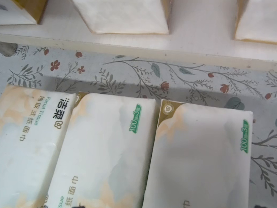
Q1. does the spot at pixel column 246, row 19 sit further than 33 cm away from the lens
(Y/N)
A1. N.

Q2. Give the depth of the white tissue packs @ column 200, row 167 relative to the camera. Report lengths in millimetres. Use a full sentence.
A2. Seen from the camera, the white tissue packs @ column 200, row 167 lies at a depth of 140 mm.

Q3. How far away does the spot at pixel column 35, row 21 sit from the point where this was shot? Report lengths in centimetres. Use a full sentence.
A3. The estimated depth of the spot at pixel column 35, row 21 from the camera is 24.1 cm.

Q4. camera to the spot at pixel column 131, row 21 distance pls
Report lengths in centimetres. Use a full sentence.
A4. Relative to the camera, the spot at pixel column 131, row 21 sits at a depth of 17.9 cm.

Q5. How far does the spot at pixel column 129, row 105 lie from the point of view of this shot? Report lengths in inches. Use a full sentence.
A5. The spot at pixel column 129, row 105 lies at roughly 7.2 in from the camera.

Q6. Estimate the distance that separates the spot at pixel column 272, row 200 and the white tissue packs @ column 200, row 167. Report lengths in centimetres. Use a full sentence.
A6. The spot at pixel column 272, row 200 and the white tissue packs @ column 200, row 167 sit about 10.2 cm from each other.

